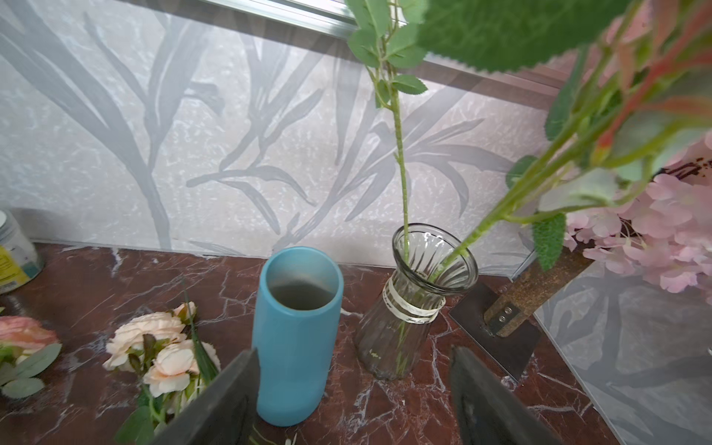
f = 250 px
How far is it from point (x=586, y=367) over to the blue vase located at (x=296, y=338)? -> 0.628 m
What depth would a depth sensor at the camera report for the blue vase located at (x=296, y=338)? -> 0.203 m
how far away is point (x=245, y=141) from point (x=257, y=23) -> 0.148 m
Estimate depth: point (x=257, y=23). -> 0.306 m
